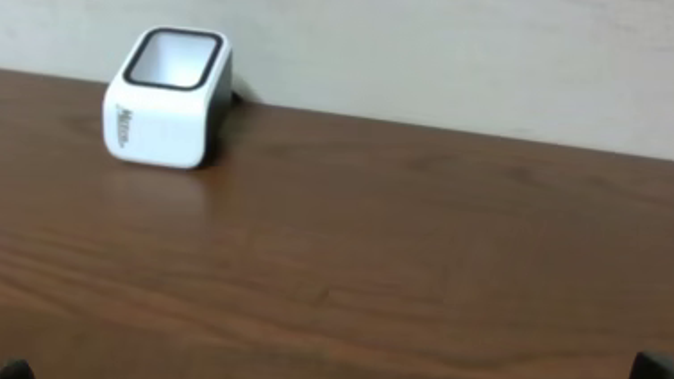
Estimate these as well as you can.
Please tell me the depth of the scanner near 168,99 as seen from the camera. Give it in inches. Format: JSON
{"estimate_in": 17.9}
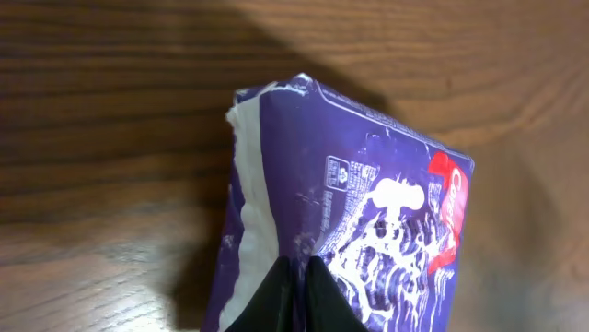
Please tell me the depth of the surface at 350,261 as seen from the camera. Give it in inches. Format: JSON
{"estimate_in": 4.2}
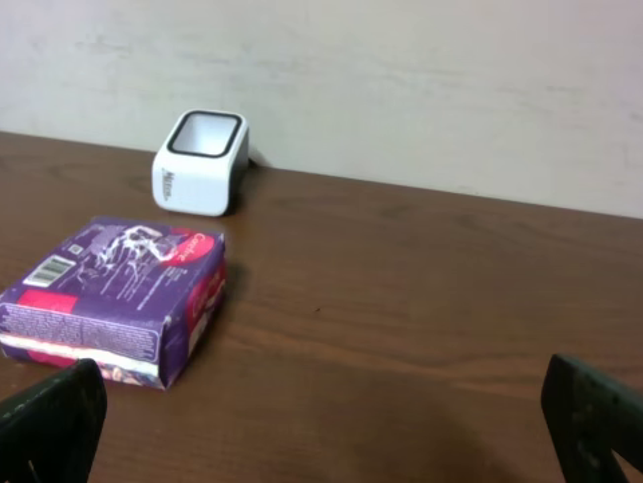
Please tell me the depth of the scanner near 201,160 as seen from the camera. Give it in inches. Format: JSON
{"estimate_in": 18.0}
